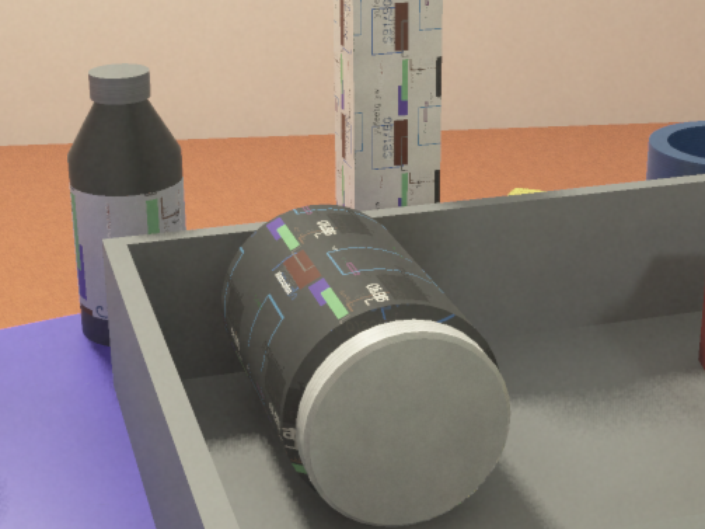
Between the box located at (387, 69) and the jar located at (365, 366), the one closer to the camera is the jar.
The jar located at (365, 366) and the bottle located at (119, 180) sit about 21.8 cm from each other.
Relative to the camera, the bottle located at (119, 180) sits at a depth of 68.9 cm.
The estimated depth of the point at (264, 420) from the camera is 64.3 cm.
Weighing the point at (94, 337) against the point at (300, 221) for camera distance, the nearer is the point at (300, 221).
